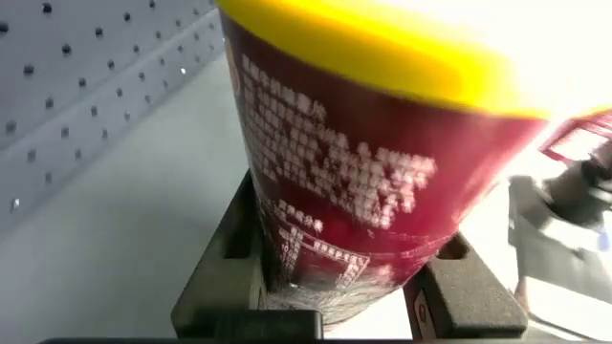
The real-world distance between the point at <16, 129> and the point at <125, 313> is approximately 13.0 cm.
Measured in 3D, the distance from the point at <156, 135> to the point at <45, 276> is 12.9 cm.
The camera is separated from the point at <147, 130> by 27.3 cm.
